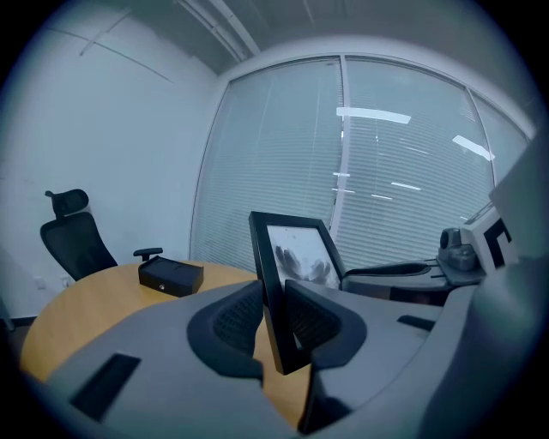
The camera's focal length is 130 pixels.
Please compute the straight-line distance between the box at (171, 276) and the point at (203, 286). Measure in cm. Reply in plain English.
The distance is about 16.1 centimeters.
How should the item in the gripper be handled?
Grip it gently by its border and avoid pressing on the front panel.
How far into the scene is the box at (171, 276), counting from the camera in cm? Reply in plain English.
Approximately 43.2 centimeters.
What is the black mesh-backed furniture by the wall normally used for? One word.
Sitting
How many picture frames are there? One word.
One
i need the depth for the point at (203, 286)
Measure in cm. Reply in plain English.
It's about 53.5 centimeters away.
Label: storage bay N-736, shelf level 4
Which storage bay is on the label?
Bay N-736
